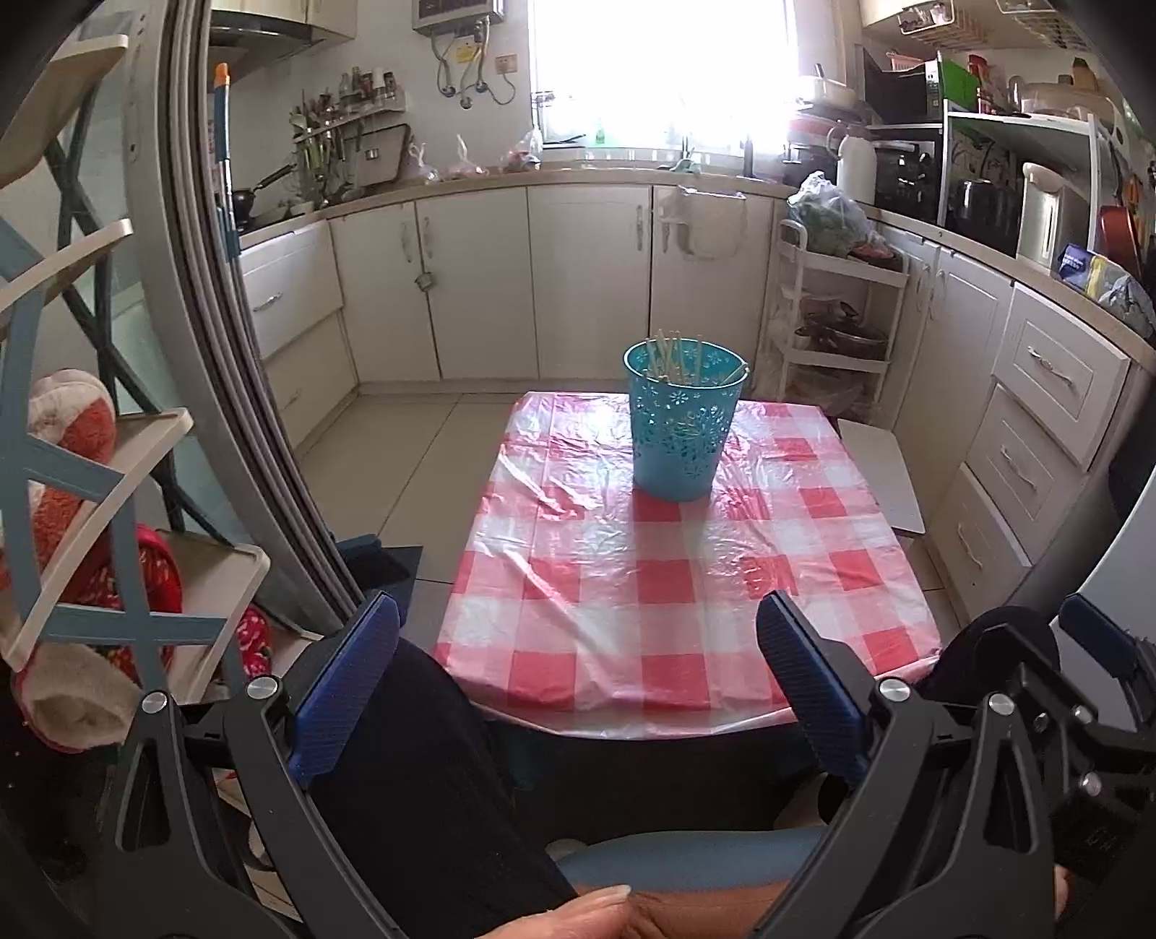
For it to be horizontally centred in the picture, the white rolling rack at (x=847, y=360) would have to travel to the left.
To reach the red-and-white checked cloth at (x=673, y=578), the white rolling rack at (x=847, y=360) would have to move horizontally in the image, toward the left.
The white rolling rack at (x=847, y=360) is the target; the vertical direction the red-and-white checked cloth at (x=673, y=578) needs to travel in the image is up.
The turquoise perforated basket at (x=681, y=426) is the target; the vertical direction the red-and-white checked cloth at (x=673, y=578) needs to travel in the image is up.
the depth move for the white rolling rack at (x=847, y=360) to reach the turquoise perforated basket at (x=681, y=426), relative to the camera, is closer
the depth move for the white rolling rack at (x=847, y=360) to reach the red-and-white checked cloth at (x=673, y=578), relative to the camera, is closer
